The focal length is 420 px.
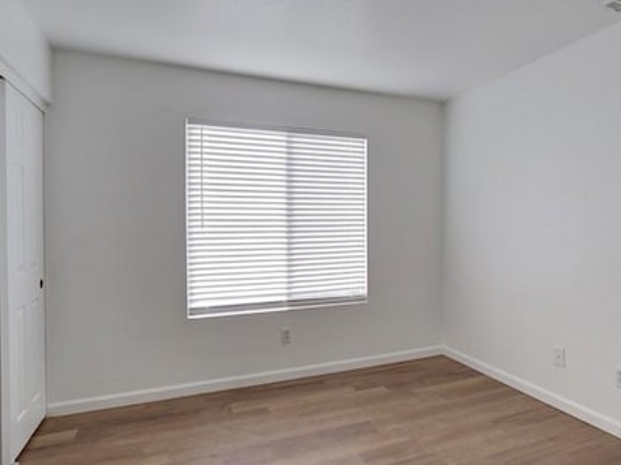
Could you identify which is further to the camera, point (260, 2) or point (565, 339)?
point (565, 339)

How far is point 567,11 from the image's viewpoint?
230 cm

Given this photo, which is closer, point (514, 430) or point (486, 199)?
point (514, 430)

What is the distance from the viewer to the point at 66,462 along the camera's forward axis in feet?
8.12

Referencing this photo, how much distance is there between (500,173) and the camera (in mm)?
3433

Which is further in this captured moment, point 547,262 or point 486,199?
point 486,199

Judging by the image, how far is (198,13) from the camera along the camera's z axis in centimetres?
246

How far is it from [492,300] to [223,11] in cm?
300

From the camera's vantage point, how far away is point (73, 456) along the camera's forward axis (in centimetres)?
254

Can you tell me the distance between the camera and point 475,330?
373cm

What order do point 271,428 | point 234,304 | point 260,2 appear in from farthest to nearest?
point 234,304
point 271,428
point 260,2

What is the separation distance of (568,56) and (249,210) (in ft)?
8.68

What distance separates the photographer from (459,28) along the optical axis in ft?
8.39

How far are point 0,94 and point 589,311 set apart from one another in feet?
12.3

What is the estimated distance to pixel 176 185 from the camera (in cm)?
332

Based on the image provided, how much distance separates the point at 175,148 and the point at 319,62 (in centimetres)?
129

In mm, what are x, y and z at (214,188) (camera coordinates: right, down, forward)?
(-760, -353, 3438)

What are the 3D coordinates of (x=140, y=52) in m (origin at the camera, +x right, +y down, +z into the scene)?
(-1.18, -1.28, 3.06)

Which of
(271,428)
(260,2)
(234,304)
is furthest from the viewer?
(234,304)

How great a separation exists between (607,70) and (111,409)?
411cm

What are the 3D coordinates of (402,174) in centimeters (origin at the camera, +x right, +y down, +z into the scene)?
(91, -57, 401)

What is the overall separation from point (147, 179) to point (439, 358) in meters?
3.10

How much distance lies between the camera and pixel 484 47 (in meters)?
2.83
